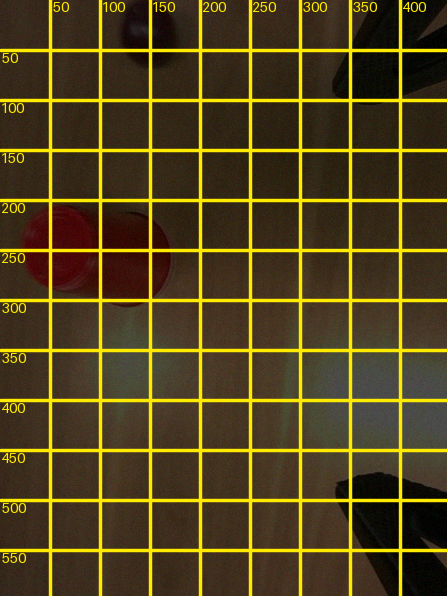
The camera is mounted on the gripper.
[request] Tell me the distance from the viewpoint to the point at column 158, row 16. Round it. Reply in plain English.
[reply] 34cm or so.
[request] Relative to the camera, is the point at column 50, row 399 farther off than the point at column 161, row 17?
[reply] yes
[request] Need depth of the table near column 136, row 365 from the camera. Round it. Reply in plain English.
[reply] 39cm or so.
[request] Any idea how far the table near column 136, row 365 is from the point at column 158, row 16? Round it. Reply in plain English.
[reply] Roughly 32cm in a straight line.
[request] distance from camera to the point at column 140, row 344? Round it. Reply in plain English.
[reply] Maybe 39cm.
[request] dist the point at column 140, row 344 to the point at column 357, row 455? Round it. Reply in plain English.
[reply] roughly 22cm
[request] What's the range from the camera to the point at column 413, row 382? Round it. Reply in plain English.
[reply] 33cm or so.
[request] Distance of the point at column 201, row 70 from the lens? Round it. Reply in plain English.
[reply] The camera is 38cm from the point at column 201, row 70.
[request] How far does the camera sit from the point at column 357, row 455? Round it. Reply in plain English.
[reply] 34cm or so.
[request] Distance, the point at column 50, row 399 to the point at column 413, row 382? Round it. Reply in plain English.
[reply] roughly 35cm
